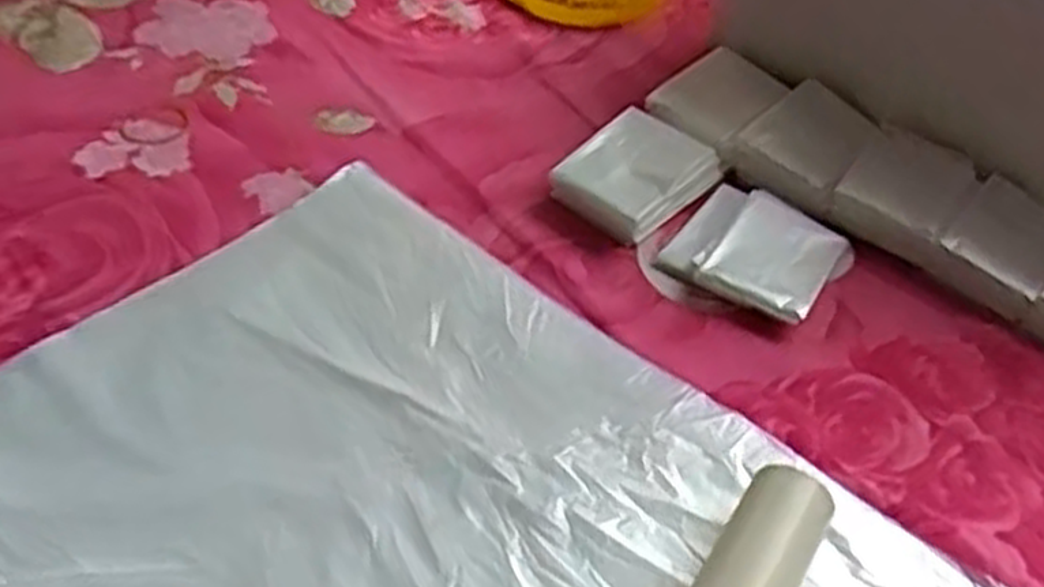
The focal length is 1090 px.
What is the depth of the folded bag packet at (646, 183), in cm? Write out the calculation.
Edge pixels: (584, 218), (688, 135)
Actual size ≈ 7.9 cm
Size in the image = √((688 − 584)² + (218 − 135)²) = 133 px
Depth = focal length × actual size / size in the image = 1090 × 7.9 / 133 = 64.7 cm
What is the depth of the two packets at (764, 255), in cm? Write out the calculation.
Edge pixels: (694, 214), (835, 278)
Actual size ≈ 8.9 cm
Size in the image = √((835 − 694)² + (278 − 214)²) = 155 px
Depth = focal length × actual size / size in the image = 1090 × 8.9 / 155 = 62.6 cm
